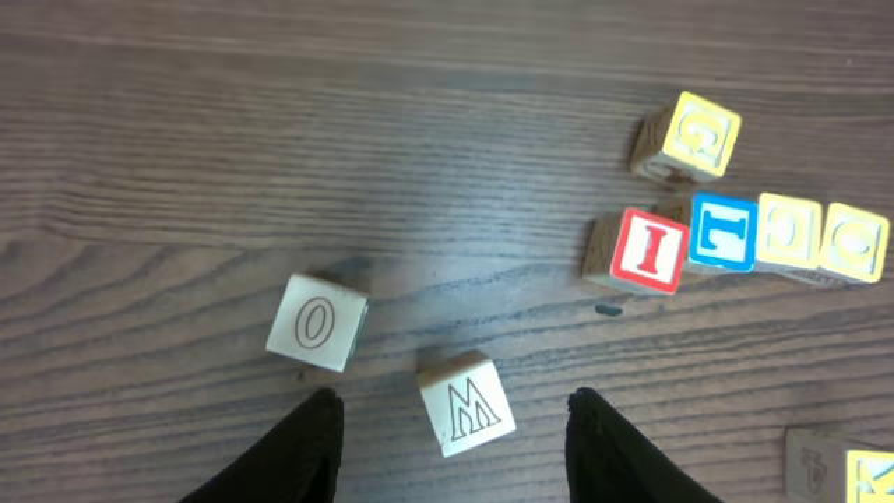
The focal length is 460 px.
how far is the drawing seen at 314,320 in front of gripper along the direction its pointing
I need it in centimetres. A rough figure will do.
7
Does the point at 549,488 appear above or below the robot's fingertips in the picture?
below
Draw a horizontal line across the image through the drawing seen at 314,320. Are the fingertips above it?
no
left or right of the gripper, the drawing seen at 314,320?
left
